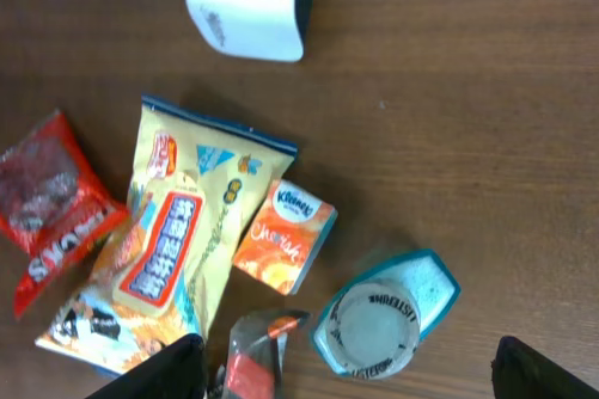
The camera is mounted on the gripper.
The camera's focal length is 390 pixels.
To centre the yellow wipes pack @ (209, 163) in the next shot, should the wrist yaw right or left?
=> Left.
Suppose the image is cut in two down the middle and only the right piece is saved. Is the red candy bag @ (38, 192) in the saved piece?
=> No.
